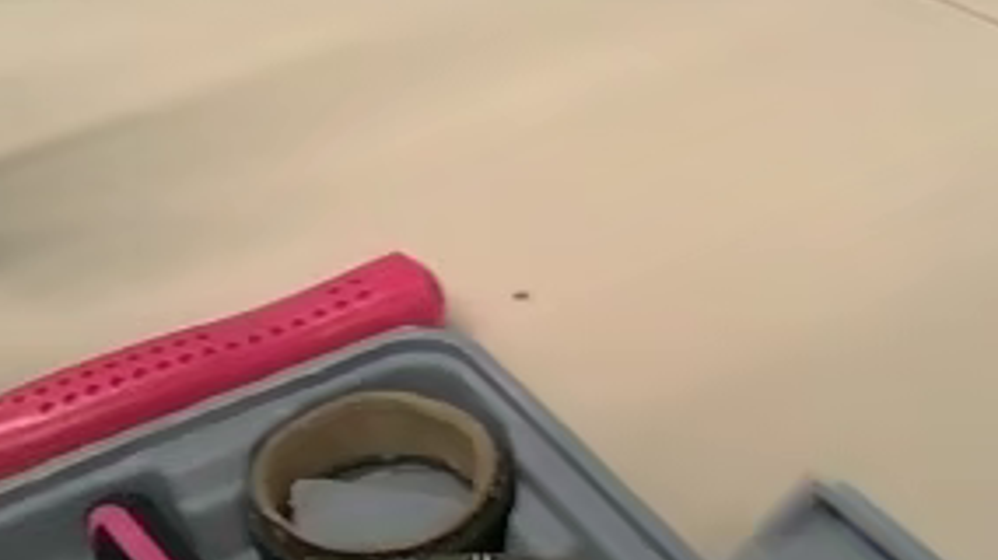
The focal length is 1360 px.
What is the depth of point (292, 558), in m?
0.213
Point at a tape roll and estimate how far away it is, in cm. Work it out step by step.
Location: (348, 435)
Edges: (246, 491), (513, 491)
Apparent span = 513 - 246 = 267 px
Real span: about 4.3 cm
Distance = focal length * real span / apparent span = 1360 * 4.3 / 267 = 21.9 cm
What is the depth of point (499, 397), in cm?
23.3
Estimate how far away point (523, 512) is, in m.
0.215
